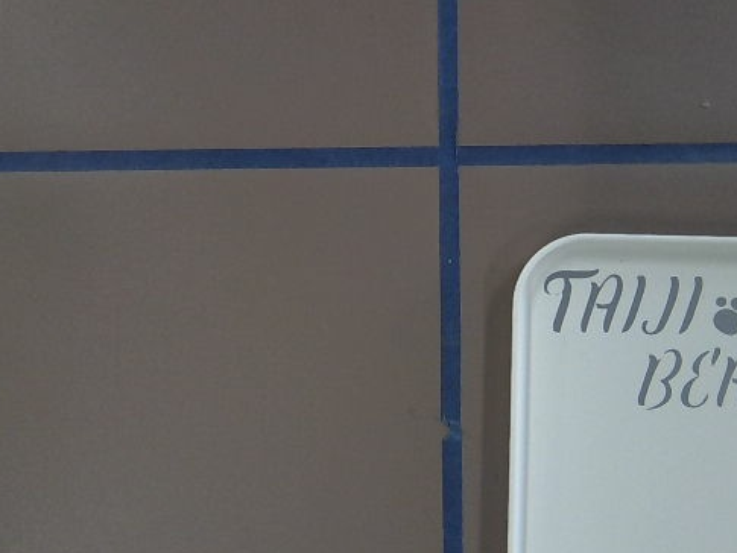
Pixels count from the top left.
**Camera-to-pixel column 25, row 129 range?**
Around 35.4 centimetres

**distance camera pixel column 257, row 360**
Around 35.3 centimetres

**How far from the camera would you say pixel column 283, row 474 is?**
Around 35.3 centimetres

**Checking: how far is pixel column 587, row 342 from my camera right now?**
Around 35.0 centimetres

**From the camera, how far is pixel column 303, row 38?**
Around 35.3 centimetres

